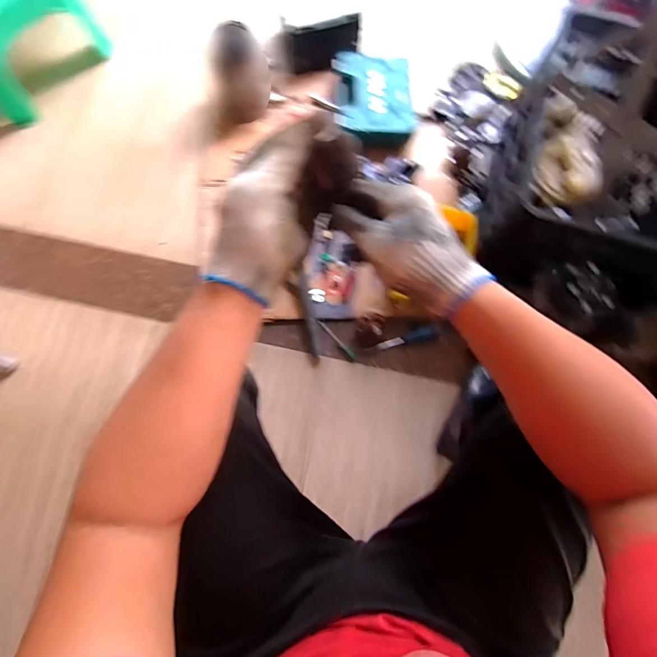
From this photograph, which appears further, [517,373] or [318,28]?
[318,28]

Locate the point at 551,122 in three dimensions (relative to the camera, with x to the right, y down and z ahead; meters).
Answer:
(0.572, -0.527, 0.974)

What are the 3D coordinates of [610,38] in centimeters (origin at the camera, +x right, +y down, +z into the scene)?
(58.8, -60.5, 79.4)

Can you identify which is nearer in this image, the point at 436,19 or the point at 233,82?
the point at 233,82

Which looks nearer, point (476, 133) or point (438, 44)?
point (476, 133)

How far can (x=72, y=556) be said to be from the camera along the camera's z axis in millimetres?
263

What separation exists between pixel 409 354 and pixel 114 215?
81.5cm

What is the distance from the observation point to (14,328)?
2.837ft

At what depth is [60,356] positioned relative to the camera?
2.909 feet

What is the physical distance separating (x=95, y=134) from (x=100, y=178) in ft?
0.435

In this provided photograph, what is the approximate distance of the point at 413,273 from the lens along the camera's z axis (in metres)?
0.297

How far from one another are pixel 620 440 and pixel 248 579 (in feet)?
1.234

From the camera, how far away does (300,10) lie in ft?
5.601

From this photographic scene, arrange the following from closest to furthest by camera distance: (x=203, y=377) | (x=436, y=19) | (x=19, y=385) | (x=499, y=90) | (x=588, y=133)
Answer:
(x=203, y=377) → (x=19, y=385) → (x=588, y=133) → (x=499, y=90) → (x=436, y=19)

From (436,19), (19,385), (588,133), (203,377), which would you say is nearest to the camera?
(203,377)

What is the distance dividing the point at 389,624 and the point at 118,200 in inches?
41.35

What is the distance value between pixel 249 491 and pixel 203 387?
192 mm

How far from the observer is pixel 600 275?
733 mm

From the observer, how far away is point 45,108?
3.375 feet

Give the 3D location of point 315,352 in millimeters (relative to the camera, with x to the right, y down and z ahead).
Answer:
(-29, 56, 873)

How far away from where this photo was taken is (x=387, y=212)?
0.306 metres

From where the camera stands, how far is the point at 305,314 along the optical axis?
87.8 cm

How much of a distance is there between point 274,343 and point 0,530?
67.3 cm
